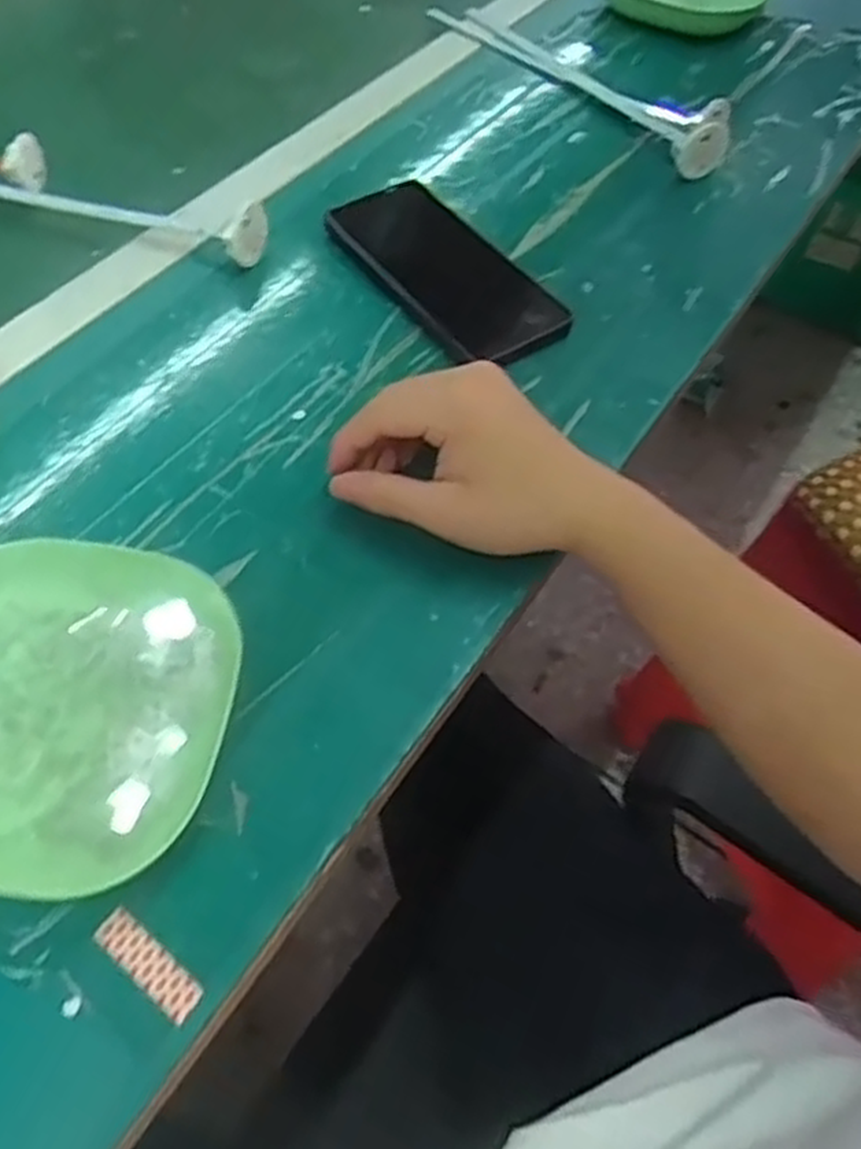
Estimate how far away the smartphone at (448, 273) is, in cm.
55.9
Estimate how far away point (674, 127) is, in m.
0.685
